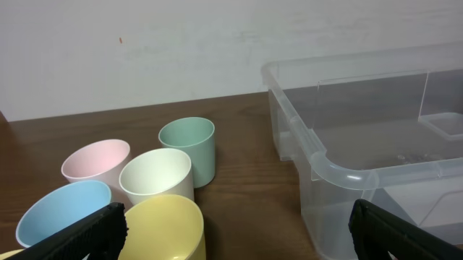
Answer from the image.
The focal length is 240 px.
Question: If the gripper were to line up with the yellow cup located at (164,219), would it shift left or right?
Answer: left

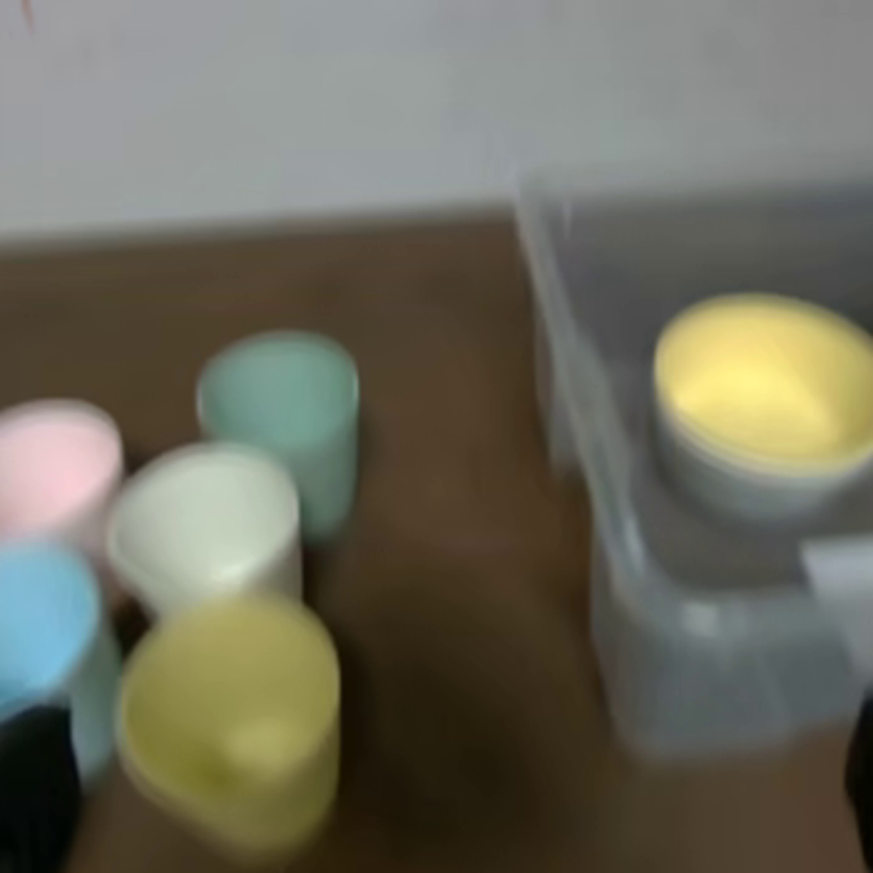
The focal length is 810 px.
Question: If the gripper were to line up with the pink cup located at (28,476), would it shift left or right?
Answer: left

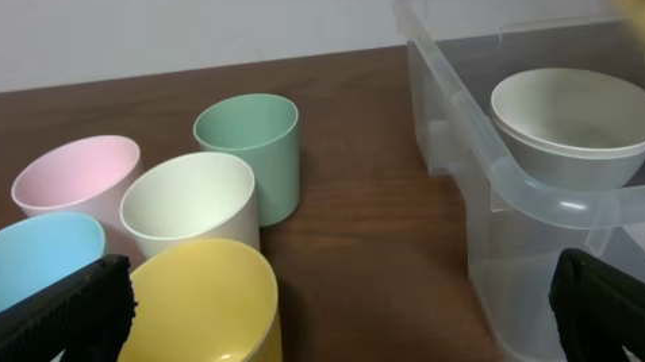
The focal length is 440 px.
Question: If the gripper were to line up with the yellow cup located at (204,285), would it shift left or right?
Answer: left

